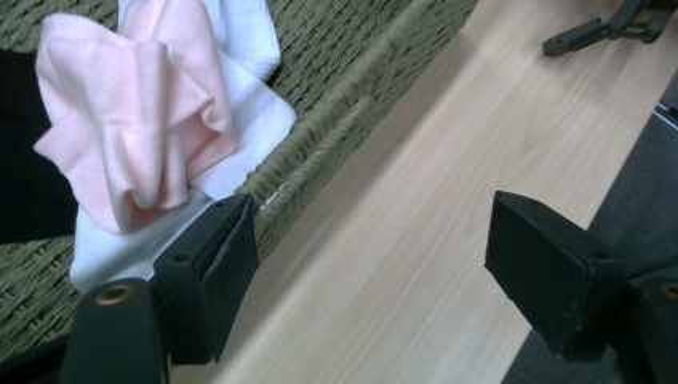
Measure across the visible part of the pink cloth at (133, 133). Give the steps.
Physical size ≈ 9.7 cm
Edge pixels: (118, 35), (147, 222)
Apparent size = √((147 − 118)² + (222 − 35)²) = 189 px
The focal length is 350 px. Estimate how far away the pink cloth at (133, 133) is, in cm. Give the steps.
Depth = focal length × physical size / apparent size = 350 × 9.7 / 189 = 18.0 cm
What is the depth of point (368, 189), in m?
0.24
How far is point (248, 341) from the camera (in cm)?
20.9
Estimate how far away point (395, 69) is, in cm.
17.3
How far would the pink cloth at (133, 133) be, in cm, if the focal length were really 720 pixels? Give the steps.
Depth = focal length × physical size / apparent size = 720 × 9.7 / 189 = 37.0 cm
